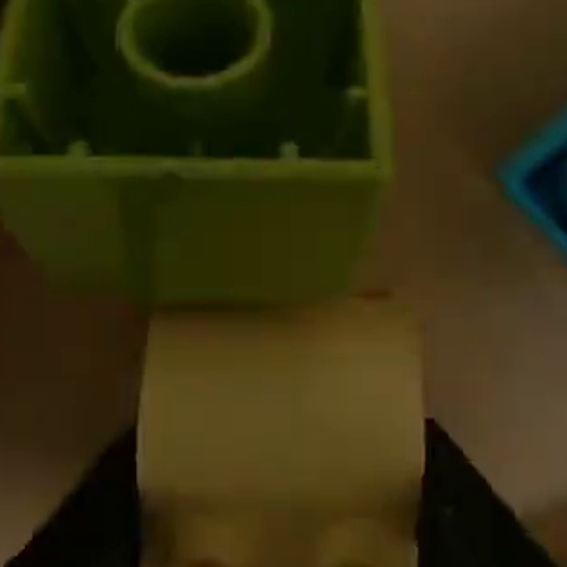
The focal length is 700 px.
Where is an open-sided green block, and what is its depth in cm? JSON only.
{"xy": [182, 205], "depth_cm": 5.4}
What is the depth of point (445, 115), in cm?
8.3
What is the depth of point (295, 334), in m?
0.08
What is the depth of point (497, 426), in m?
0.10
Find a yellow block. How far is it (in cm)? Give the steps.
Pixel: (280, 401)
Edges: (137, 464), (424, 464)
Apparent size = 424 - 137 = 287 px
True size ≈ 3.0 cm
Distance from the camera = focal length × true size / apparent size = 700 × 3.0 / 287 = 7.3 cm
